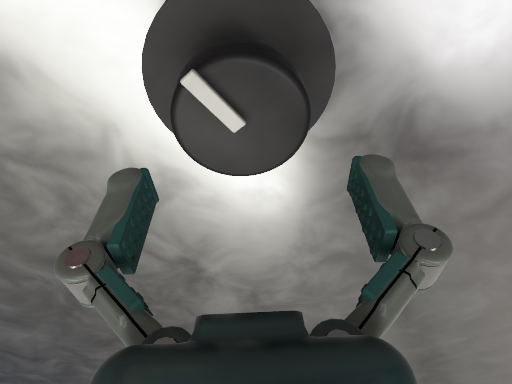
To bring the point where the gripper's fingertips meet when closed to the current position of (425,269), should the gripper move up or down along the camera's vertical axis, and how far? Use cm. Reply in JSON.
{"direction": "down", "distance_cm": 2.5}

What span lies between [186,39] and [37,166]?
14.7cm

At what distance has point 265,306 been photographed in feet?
1.29

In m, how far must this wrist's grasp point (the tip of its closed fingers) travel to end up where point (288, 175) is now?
0.14

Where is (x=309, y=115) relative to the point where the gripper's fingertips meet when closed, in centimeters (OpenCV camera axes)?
(2.7, -3.1, 3.8)

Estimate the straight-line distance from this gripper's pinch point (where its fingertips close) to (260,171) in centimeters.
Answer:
5.9

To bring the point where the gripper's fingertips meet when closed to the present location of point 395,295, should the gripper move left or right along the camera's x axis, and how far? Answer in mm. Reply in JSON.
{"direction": "right", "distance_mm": 34}

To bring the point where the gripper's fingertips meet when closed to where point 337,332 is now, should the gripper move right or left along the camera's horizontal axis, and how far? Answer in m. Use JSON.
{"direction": "right", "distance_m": 0.019}

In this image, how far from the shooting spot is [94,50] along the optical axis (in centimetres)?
18.2

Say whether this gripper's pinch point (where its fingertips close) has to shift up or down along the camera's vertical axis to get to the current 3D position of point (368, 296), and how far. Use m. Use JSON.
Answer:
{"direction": "down", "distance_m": 0.030}

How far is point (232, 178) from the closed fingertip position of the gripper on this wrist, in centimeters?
13.3

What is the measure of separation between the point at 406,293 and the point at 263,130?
10.3 centimetres

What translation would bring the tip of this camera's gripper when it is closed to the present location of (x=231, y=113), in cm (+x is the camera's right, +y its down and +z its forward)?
(-0.9, -3.0, 2.9)

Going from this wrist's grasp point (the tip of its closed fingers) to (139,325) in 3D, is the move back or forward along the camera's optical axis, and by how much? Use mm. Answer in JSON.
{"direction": "back", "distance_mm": 42}

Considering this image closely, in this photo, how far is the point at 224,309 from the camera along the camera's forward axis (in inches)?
15.49

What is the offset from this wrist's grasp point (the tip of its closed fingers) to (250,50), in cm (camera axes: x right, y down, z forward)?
(-0.1, -5.4, 2.0)

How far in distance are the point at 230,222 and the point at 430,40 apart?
0.631 ft

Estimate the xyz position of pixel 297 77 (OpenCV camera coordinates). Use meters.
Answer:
(0.018, -0.051, 0.147)

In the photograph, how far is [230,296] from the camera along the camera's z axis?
373mm

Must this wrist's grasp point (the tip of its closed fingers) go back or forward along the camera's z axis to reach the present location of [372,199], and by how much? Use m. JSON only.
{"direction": "back", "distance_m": 0.022}
